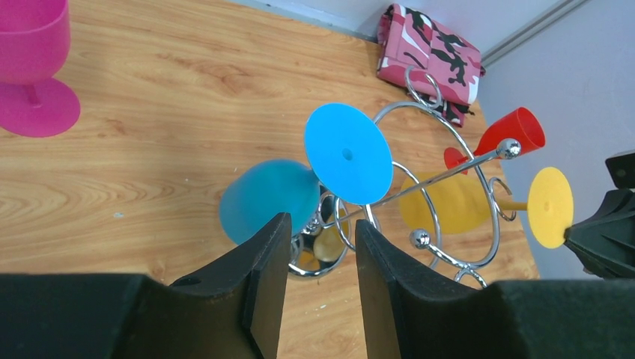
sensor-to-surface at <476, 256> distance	64.1 cm.
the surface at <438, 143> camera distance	69.7 cm.
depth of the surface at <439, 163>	67.7 cm.
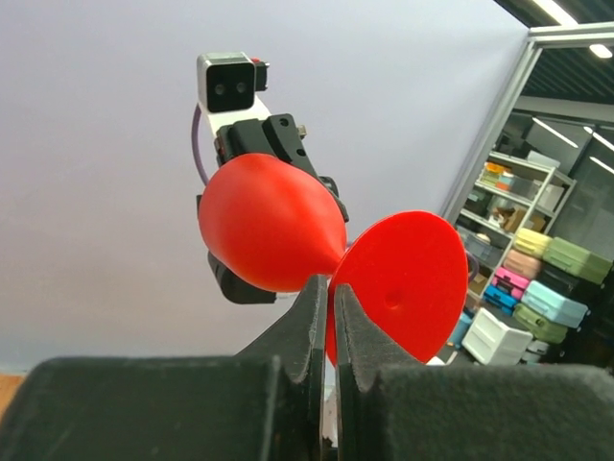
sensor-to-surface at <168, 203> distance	75.4 cm.
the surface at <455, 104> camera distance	85.1 cm.
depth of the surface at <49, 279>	73.7 cm.
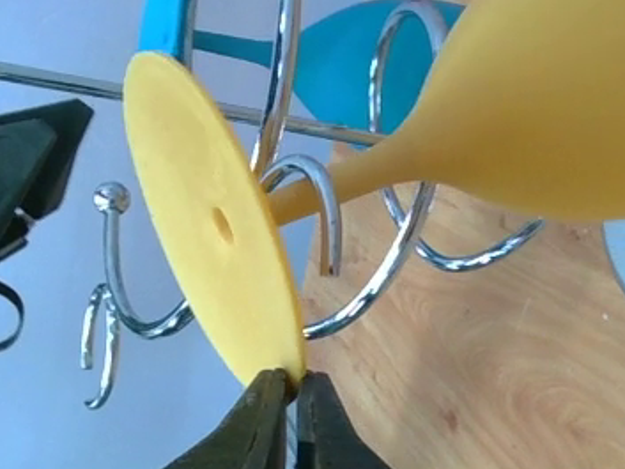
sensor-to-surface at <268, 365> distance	14.8 cm.
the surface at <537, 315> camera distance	44.7 cm.
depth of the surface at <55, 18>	74.7 cm.
